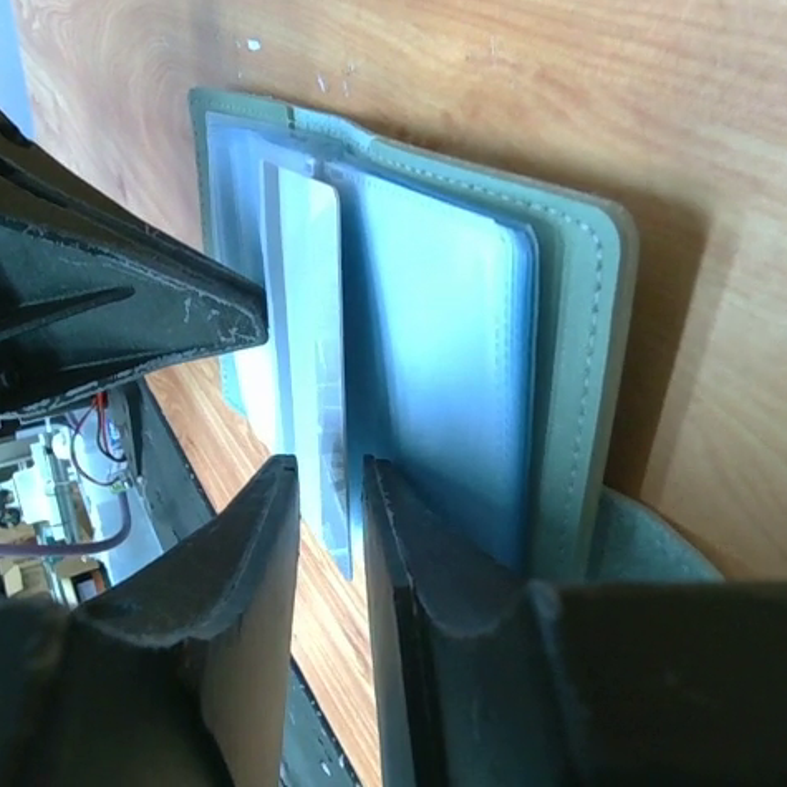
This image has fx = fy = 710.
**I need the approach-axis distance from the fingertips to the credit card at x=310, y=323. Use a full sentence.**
The forward distance from the fingertips along the gripper's pointing direction to the credit card at x=310, y=323 is 1.0 in.

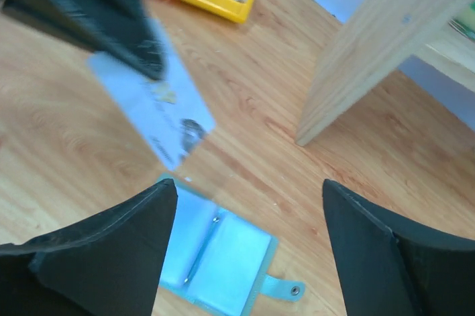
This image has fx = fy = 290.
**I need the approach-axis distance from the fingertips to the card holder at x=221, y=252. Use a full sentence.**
The forward distance from the fingertips along the gripper's pointing direction to the card holder at x=221, y=252 is 1.4 in.

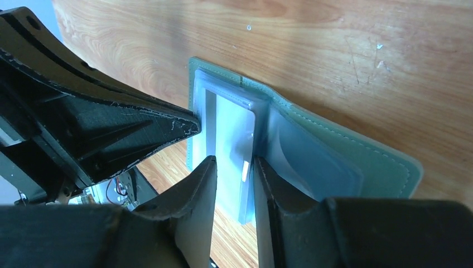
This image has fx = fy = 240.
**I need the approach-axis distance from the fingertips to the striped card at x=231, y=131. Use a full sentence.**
The forward distance from the fingertips along the gripper's pointing direction to the striped card at x=231, y=131 is 0.6 in.

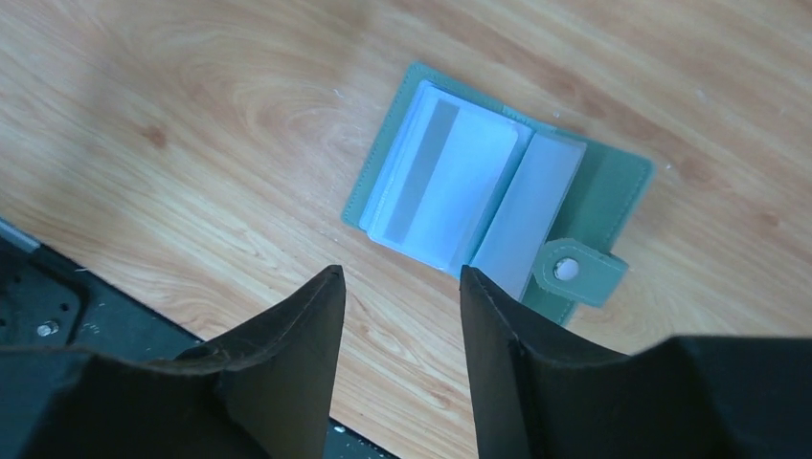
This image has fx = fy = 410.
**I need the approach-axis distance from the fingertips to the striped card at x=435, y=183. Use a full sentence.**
The forward distance from the fingertips along the gripper's pointing direction to the striped card at x=435, y=183 is 3.5 in.

